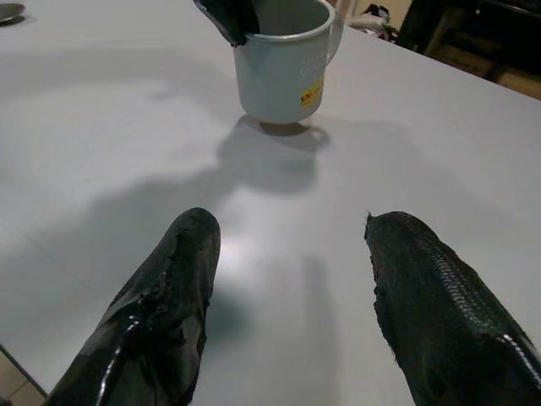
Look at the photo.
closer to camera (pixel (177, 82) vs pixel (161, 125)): pixel (161, 125)
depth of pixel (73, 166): 27 centimetres
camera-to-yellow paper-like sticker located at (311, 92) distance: 29 centimetres
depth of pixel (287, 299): 21 centimetres
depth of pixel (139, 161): 28 centimetres
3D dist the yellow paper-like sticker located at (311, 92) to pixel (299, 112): 2 centimetres
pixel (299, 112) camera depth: 30 centimetres
